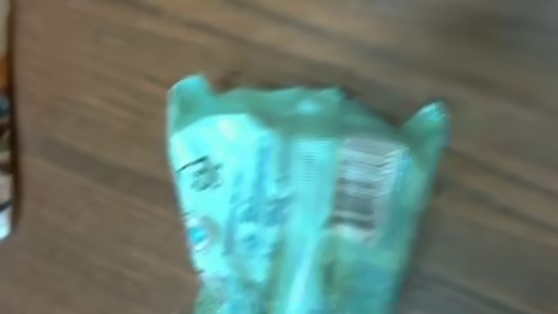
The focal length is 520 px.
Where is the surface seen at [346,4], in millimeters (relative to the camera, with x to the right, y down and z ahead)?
(20, -46, 157)

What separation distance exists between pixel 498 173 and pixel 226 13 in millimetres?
98

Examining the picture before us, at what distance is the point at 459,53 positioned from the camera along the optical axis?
0.486 feet

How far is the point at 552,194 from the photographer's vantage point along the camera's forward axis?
146 millimetres

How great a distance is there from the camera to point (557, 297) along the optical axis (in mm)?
150

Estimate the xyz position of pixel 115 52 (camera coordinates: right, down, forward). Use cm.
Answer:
(-5.8, -3.7, 18.7)

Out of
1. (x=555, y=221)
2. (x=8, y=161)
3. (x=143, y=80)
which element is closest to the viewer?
(x=555, y=221)

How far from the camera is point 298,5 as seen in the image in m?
0.162

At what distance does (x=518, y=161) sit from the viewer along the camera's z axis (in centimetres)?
14.7

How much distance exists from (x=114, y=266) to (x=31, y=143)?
5.9cm

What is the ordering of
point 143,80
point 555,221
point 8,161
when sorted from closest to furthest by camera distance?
point 555,221 → point 143,80 → point 8,161

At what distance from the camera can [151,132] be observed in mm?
188

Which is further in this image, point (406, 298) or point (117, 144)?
point (117, 144)

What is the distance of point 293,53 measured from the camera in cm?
16.5

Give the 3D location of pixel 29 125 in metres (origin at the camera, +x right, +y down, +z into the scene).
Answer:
(-0.098, -0.012, 0.206)

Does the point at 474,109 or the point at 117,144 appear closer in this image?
the point at 474,109

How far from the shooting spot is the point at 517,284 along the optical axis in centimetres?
15.3

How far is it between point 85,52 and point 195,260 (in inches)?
3.38

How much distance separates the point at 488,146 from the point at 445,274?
1.67 inches

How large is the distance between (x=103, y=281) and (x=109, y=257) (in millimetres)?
11

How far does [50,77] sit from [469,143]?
0.152 metres

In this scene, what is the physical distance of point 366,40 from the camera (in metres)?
0.156

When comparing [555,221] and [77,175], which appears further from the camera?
[77,175]
